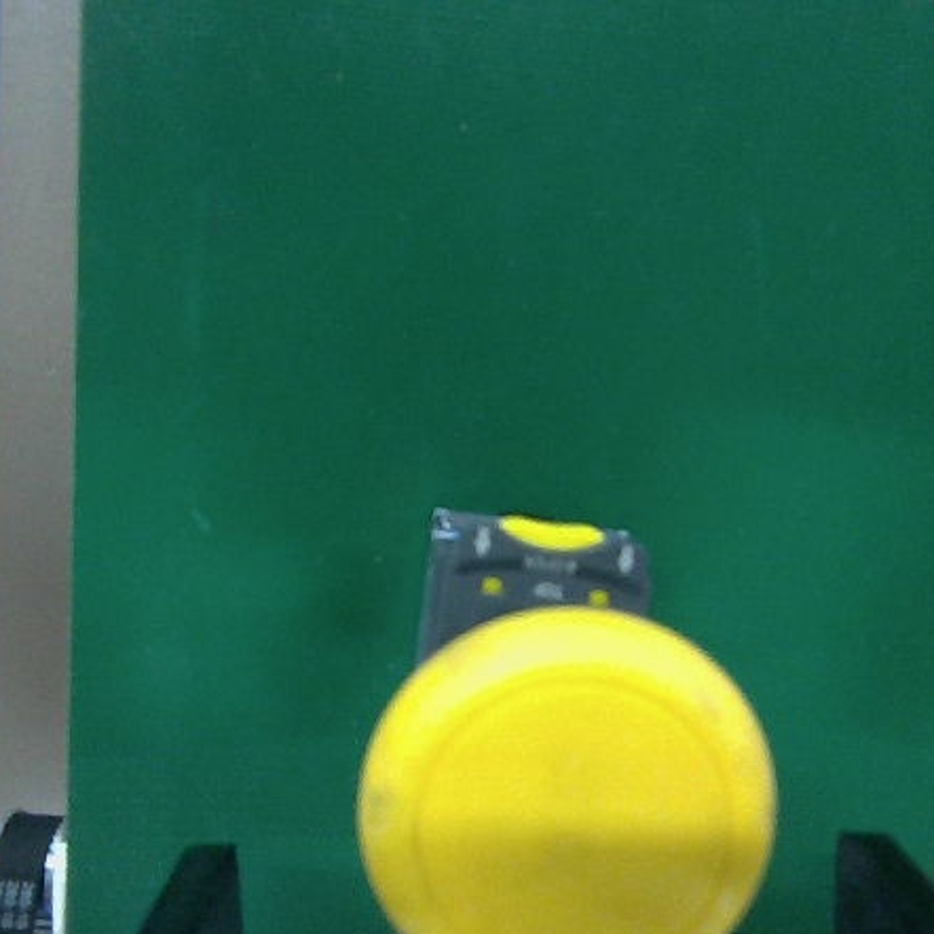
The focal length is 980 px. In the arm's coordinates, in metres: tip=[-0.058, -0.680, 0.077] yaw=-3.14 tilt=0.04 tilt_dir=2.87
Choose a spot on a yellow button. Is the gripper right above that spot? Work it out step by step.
Yellow button: at (565, 808)
Going straight down, the gripper lands at: (530, 861)
Error right in the picture ≈ 0.002 m
Error up in the picture ≈ 0.021 m
Picture right, in the arm's axes = (cos(yaw), sin(yaw)) = (cos(-3.14), sin(-3.14)) = (-1.000, -0.002)
Picture up, in the arm's axes = (-sin(yaw), cos(yaw)) = (0.002, -1.000)
Move = error right × picture right + error up × picture up = 0.002 × (-1.000, -0.002) + 0.021 × (0.002, -1.000) = (-0.002, -0.021) m
New position = tip + move = (-0.058, -0.680) + (-0.002, -0.021) = (-0.060, -0.701) m
Distance to move = √((-0.002)² + (-0.021)²) = 0.021 m
Lined up (within 0.02 m)? 0.021 ≥ 0.02, so no
